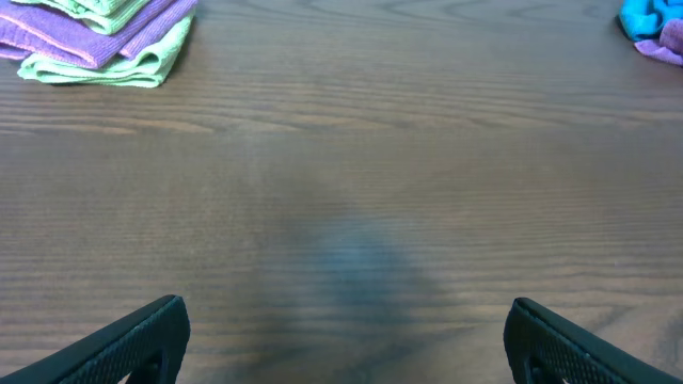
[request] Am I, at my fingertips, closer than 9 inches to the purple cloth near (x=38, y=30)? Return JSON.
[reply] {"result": false}
